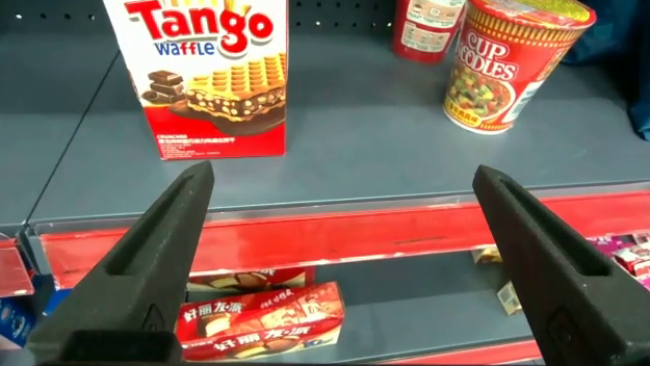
Let me know the depth of point (436,197). Report lengths in inches. Return JSON. -> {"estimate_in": 10.5}
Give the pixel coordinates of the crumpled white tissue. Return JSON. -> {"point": null}
For the log: distance between the noodle cup at (511,59) and point (342,67) in inches? Return JSON. -> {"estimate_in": 7.6}
Find a waffle box and give the pixel. Return JSON. -> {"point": [204, 74]}
Need the farther of point (504,198) and point (352,338) from the camera. Return JSON. -> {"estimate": "point (352,338)"}
